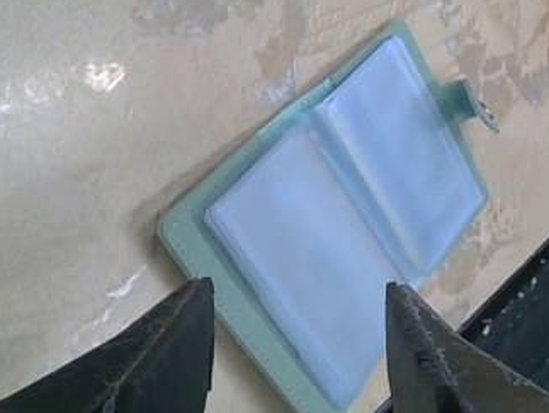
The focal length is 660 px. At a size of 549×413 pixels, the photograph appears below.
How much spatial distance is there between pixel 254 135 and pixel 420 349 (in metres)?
0.16

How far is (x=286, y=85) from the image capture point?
0.27m

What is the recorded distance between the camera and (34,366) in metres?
0.21

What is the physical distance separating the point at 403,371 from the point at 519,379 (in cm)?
2.4

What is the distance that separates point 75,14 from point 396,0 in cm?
15.2

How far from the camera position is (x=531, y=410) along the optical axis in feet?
0.25

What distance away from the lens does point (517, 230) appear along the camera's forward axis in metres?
0.35

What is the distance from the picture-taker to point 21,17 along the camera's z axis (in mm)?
212

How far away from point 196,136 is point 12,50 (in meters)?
0.07

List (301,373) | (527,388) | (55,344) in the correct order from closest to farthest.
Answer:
(527,388) → (55,344) → (301,373)

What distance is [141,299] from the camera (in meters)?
0.23

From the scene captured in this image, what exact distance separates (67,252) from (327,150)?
0.10 metres

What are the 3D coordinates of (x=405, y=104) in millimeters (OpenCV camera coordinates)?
(58, -45, 289)

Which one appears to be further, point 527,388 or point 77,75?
point 77,75

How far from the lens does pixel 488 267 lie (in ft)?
1.09

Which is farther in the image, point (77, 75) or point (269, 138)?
point (269, 138)

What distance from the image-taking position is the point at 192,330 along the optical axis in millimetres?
122

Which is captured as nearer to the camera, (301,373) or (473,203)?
(301,373)

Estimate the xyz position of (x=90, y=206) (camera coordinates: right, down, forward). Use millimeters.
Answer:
(-59, 0, 221)

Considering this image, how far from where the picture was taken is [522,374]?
33.6 cm

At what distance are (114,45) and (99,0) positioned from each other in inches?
0.60

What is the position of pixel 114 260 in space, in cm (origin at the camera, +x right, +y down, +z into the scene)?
(-5.2, 1.8, 22.4)

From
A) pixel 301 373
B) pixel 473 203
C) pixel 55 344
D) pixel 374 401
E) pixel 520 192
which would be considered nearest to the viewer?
pixel 55 344
